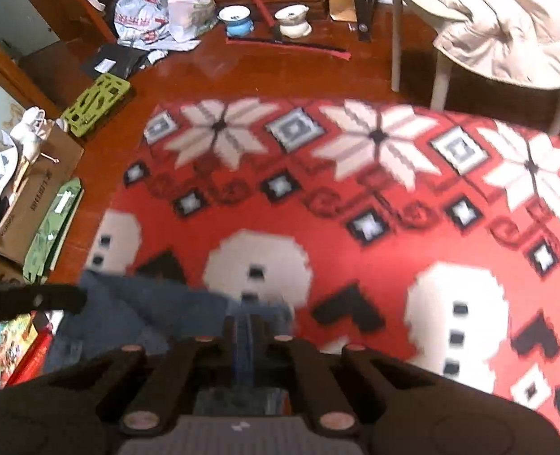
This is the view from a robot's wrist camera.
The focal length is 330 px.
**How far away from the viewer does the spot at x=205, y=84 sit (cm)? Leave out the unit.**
112.8

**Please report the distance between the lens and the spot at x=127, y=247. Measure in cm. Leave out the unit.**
24.5

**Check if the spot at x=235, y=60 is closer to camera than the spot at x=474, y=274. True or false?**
False

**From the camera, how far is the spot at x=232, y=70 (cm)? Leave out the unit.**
112.9

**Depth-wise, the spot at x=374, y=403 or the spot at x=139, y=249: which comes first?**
spot at x=374, y=403

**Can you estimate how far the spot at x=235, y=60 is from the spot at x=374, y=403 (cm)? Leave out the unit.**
129.8

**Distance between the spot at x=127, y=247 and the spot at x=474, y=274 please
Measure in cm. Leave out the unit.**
25.5

